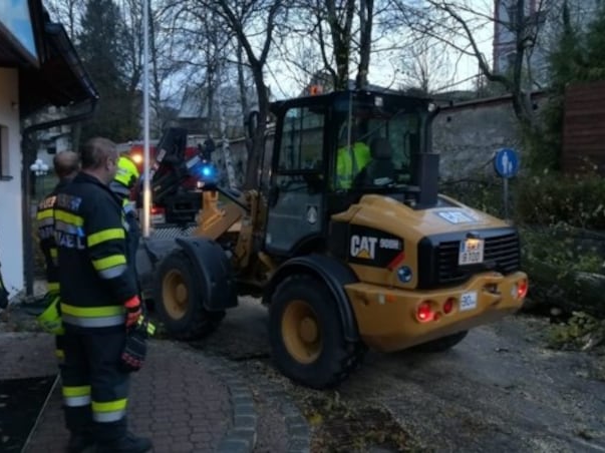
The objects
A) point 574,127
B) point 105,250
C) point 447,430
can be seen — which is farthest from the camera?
point 574,127

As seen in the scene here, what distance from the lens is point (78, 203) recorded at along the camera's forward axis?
12.3ft

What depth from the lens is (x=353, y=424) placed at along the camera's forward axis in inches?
198

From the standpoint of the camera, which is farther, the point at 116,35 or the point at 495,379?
the point at 116,35

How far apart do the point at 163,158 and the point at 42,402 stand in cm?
611

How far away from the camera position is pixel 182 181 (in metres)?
11.0

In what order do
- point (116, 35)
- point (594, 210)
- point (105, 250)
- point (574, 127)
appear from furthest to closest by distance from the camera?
point (116, 35), point (574, 127), point (594, 210), point (105, 250)

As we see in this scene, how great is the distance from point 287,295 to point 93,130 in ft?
108

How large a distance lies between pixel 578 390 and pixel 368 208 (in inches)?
92.4

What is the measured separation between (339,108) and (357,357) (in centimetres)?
201

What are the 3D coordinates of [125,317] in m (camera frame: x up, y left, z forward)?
(-0.49, 0.94, 3.83)

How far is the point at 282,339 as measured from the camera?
5946 millimetres

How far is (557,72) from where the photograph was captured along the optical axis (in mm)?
12362

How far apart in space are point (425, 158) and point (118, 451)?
3198 mm

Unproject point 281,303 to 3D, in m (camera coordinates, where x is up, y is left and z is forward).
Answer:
(-0.64, 0.18, 5.94)

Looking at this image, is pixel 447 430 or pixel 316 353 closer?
pixel 447 430

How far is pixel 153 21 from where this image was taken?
19524mm

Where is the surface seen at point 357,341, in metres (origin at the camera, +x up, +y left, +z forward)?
(-0.87, -0.42, 5.33)

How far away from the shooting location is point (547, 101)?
1246 cm

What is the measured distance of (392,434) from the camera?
15.8 feet

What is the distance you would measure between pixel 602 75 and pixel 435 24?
4480mm

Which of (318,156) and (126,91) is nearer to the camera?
(318,156)

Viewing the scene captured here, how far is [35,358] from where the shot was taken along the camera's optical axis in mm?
6243
